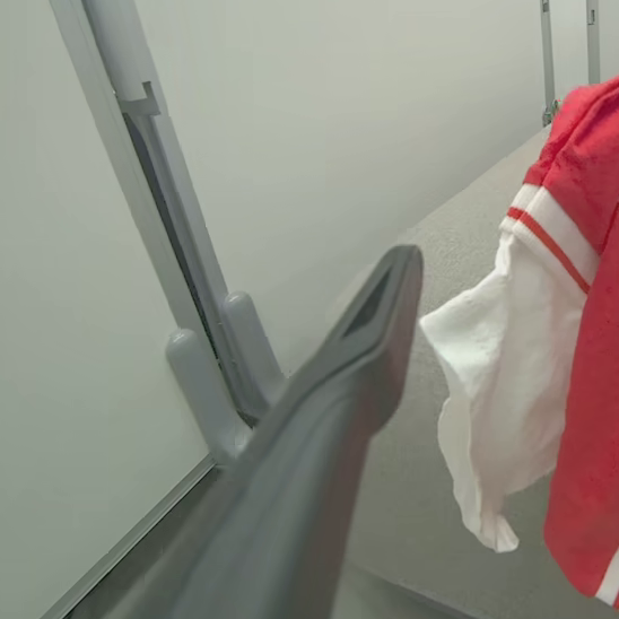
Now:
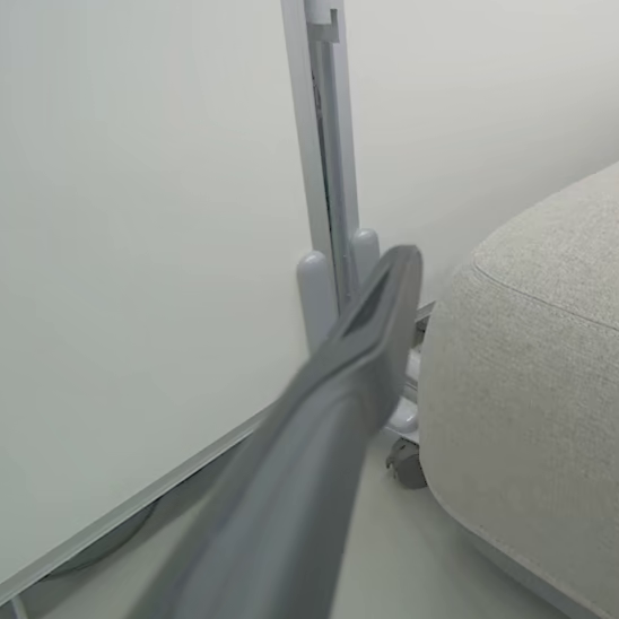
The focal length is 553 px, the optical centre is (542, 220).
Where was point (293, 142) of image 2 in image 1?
[129, 226]
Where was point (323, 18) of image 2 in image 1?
[137, 93]
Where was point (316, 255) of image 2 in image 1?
[185, 333]
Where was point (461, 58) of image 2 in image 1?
[305, 97]
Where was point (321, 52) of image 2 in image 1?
[142, 126]
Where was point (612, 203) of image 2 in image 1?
[460, 234]
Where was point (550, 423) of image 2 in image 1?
[419, 468]
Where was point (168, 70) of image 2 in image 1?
out of view
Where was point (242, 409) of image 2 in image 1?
[136, 504]
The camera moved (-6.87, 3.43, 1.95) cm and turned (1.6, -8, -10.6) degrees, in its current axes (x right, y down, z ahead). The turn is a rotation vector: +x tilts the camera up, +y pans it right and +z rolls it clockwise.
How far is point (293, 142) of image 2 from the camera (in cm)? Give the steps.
In image 1: (129, 226)
Lens distortion: too large to triangulate
Estimated depth ≈ 57.6 cm
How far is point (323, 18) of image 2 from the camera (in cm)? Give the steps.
In image 1: (137, 93)
Lens distortion: too large to triangulate
Estimated depth ≈ 57.2 cm
